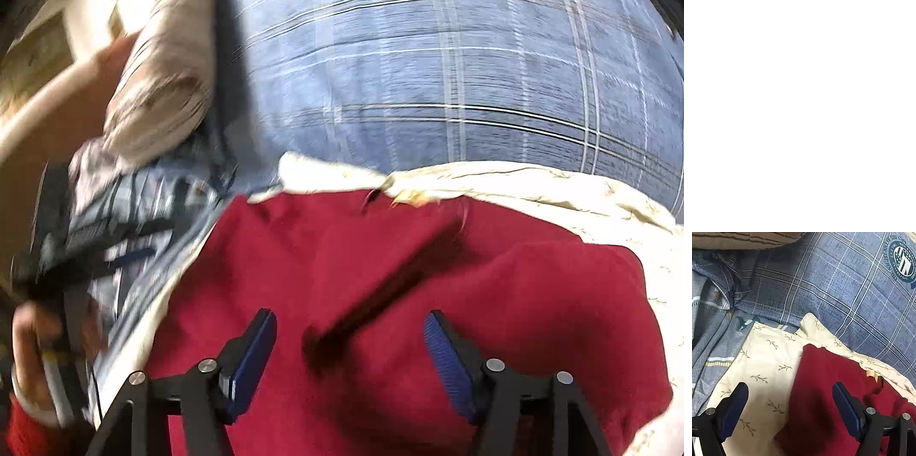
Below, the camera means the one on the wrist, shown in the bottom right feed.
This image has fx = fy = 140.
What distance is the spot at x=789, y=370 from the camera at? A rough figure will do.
0.22 metres

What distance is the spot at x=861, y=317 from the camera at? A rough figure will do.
0.30 metres

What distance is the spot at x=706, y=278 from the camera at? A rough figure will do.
0.19 metres

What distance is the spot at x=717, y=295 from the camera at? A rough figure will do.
0.22 metres

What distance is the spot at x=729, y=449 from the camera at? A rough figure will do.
0.10 metres

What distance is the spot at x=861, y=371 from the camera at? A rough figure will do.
0.29 metres

